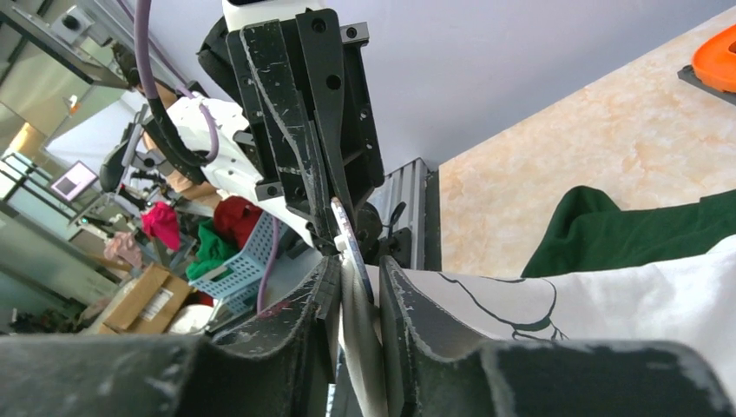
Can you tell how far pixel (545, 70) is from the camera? 63.5 cm
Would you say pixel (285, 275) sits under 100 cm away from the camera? yes
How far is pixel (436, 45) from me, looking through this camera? 63.6 cm
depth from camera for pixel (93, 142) 308.8 cm
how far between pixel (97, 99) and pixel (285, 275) 302.7 cm
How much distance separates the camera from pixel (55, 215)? 409.5 cm
